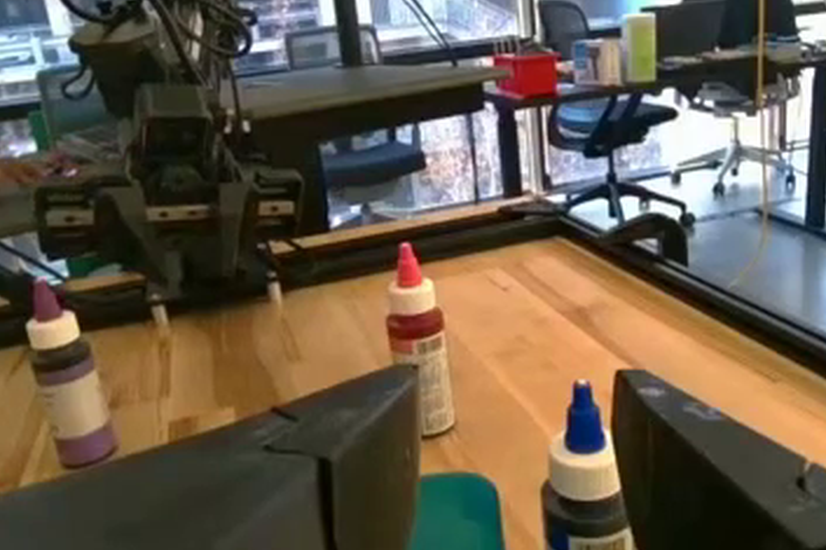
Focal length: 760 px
**If the pink-topped bottle near (x=417, y=317) and the blue-topped bottle near (x=588, y=537) were packed into a tray keeping their left-to-right order from the photo, which end would the pink-topped bottle near (x=417, y=317) go in, left or right?**
left

**Which way would a fan aimed from the blue-topped bottle near (x=588, y=537) at the pink-topped bottle near (x=417, y=317) push the air, right or left as seen by the camera?**
left

**If a photographer sorted just the pink-topped bottle near (x=417, y=317) and the blue-topped bottle near (x=588, y=537) into near and far layers, would the blue-topped bottle near (x=588, y=537) go in the background or the foreground?**
the foreground

**If this scene were split into depth-ordered layers for compositing, would the layer for the pink-topped bottle near (x=417, y=317) sit below the layer for the blue-topped bottle near (x=588, y=537)?**
yes

